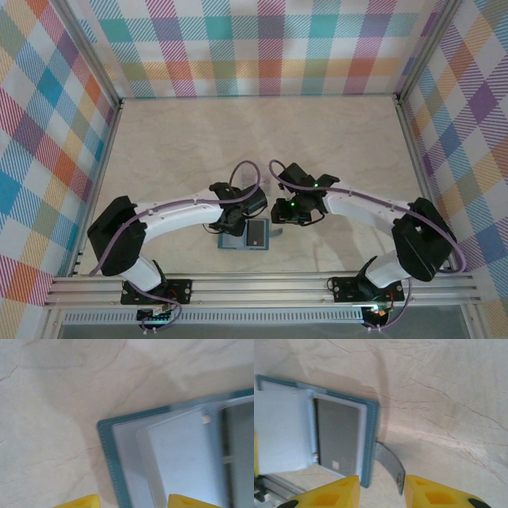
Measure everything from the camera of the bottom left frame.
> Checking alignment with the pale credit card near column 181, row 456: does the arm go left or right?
right
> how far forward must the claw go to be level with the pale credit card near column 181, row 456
1.7 inches
